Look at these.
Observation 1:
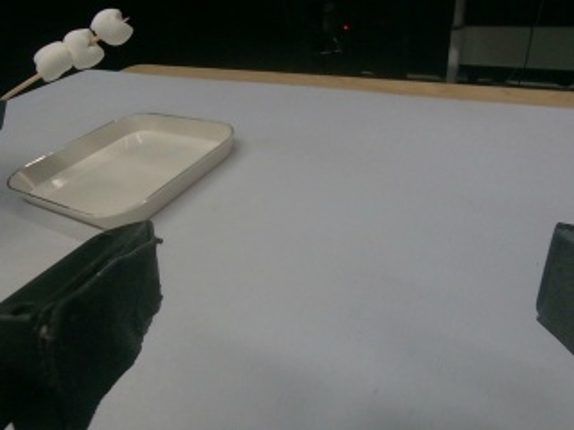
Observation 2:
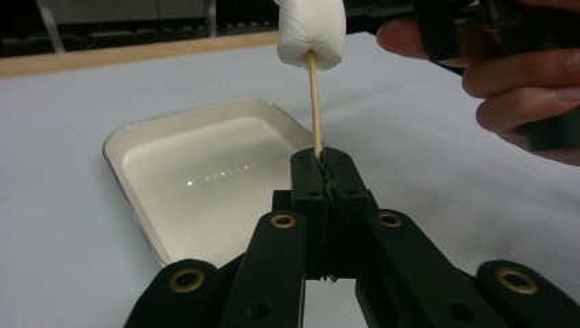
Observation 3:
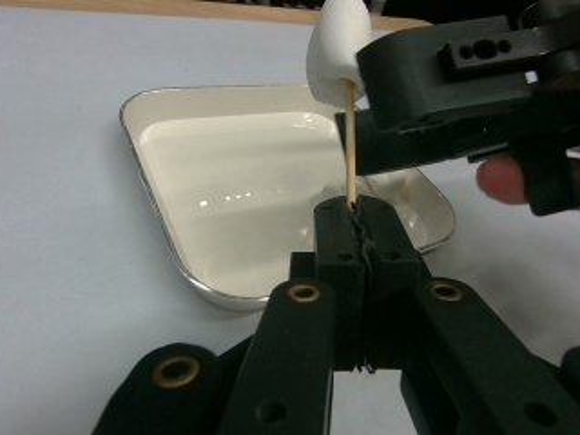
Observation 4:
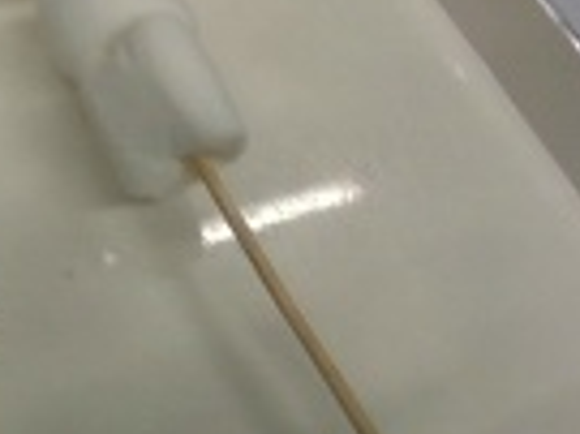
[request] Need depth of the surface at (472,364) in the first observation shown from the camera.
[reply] Around 17cm
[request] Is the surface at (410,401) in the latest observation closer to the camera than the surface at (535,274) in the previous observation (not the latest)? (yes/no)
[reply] Yes
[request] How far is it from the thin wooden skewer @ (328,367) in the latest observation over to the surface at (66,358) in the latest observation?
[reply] Around 4cm
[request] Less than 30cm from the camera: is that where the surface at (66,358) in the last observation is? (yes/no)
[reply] Yes
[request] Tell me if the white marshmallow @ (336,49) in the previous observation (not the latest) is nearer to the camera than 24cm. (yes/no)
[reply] Yes
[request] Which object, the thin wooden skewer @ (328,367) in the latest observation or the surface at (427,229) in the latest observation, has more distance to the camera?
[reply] The surface at (427,229) in the latest observation
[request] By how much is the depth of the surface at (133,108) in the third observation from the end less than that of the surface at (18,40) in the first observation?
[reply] 83cm
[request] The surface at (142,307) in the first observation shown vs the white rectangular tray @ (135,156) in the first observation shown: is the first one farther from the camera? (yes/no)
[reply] No
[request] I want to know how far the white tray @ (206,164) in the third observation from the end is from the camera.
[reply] Around 24cm
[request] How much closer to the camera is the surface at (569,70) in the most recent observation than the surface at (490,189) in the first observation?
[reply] 7cm
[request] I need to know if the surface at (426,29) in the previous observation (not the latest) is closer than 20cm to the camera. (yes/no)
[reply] Yes
